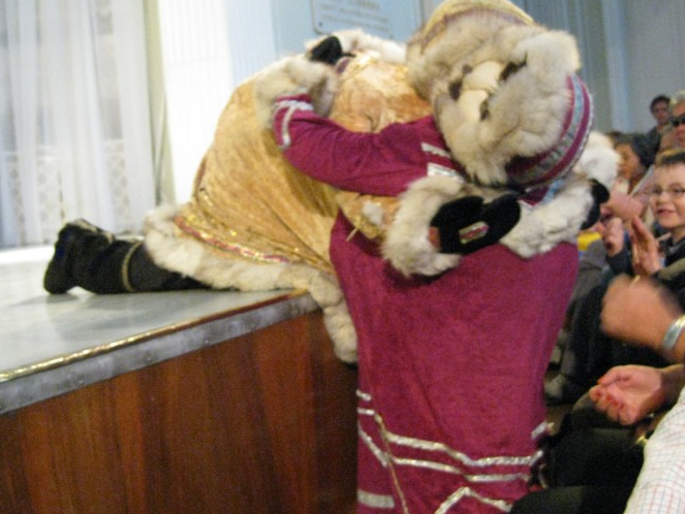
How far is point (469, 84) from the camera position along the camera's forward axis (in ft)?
5.45

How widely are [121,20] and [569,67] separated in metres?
3.44

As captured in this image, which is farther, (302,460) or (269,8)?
(269,8)

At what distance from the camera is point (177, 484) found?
63.4 inches

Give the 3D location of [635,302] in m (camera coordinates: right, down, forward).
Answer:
(0.39, 0.06, 1.15)

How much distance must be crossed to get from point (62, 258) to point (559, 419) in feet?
4.48

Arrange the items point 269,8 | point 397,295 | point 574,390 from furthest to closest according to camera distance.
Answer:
point 269,8
point 574,390
point 397,295

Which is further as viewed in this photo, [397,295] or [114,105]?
[114,105]

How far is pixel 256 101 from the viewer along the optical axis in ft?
6.59

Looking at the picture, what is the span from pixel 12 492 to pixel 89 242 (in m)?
1.14

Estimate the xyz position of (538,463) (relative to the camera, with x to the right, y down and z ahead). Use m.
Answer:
(0.39, 0.41, 1.73)

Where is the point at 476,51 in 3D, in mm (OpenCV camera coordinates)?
(260, -399, 1681)

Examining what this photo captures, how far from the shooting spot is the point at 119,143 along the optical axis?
4.57 m

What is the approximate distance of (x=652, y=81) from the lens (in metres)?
7.43

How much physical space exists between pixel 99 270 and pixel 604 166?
1320 mm

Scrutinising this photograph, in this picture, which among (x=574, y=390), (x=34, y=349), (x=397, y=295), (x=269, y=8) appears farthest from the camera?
(x=269, y=8)

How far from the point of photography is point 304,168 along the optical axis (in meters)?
1.84

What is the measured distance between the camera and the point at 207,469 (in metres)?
1.69

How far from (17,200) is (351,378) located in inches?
114

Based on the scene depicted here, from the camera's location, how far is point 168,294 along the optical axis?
7.23 ft

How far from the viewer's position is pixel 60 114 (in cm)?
446

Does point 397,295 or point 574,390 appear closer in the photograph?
point 397,295

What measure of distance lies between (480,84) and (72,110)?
333 centimetres
